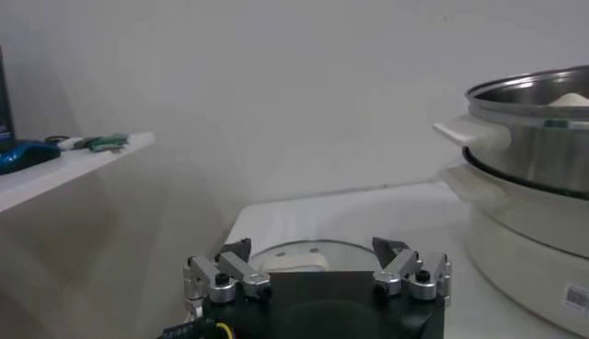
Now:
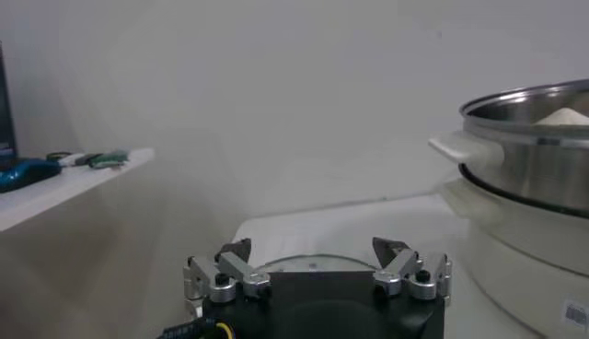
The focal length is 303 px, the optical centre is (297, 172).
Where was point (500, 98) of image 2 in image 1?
[506, 83]
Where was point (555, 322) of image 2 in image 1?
[555, 306]
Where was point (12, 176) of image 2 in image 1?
[10, 158]
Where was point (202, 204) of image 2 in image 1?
[202, 189]
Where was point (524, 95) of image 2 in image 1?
[530, 80]
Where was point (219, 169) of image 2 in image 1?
[219, 155]
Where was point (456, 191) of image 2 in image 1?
[459, 176]
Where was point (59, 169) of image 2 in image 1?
[58, 152]
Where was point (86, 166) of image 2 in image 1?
[86, 149]
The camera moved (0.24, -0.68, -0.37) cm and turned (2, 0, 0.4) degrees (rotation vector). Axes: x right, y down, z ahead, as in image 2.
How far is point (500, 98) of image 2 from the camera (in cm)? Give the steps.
Same point in image 1: (506, 83)
Lens distortion: small
Corrected for the turn = (506, 83) rotated by (-2, 0, -0.4) degrees = (503, 93)
Parallax in y = 93 - 98 = -5 px, too small to triangulate
Estimated depth ≈ 41.8 cm
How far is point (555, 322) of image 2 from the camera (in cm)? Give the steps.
Same point in image 1: (555, 306)
Lens distortion: small
Corrected for the turn = (555, 306) rotated by (-2, 0, -0.4) degrees = (560, 317)
Parallax in x = 560 - 555 = 5 px, too small to triangulate
Estimated depth ≈ 27.7 cm
